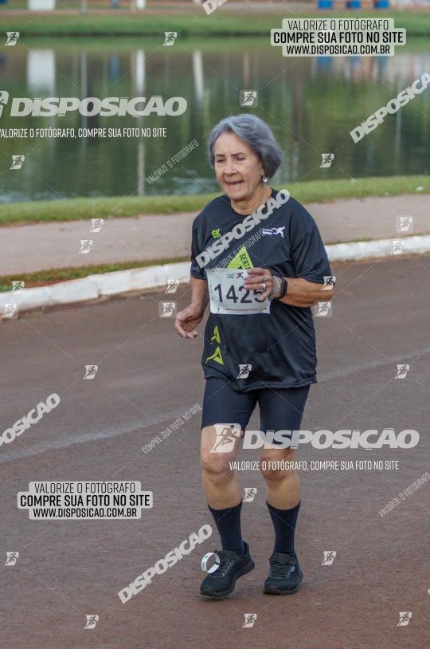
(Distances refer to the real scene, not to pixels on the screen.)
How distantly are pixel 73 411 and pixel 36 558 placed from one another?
4.89 metres

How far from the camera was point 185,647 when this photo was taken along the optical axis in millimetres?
9550

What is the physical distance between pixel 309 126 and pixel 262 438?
48725mm

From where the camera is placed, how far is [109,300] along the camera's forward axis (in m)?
22.6

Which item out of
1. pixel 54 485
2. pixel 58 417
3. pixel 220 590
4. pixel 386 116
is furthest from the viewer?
pixel 386 116

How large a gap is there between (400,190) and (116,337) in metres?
14.9

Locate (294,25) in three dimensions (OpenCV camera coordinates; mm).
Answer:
(1008, -3805, 32767)

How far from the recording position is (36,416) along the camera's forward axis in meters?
15.9

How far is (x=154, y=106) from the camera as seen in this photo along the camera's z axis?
72832 mm

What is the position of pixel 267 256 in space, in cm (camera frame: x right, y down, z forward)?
(21, -27, 1008)

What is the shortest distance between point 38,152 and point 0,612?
41459 mm

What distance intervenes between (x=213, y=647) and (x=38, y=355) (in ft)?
31.3

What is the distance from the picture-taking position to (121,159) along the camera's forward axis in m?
48.6

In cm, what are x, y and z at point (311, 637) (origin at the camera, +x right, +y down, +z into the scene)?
(36, 118, 968)

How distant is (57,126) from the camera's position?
60.2 metres

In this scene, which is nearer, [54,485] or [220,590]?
[220,590]

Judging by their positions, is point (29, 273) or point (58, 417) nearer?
point (58, 417)

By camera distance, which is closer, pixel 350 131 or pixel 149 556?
pixel 149 556

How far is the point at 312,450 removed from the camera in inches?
578

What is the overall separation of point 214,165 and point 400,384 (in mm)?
7416

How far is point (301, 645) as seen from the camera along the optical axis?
9551 millimetres

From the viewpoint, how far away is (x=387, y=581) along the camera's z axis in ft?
35.6

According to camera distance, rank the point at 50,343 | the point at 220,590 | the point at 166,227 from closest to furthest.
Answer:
the point at 220,590 → the point at 50,343 → the point at 166,227
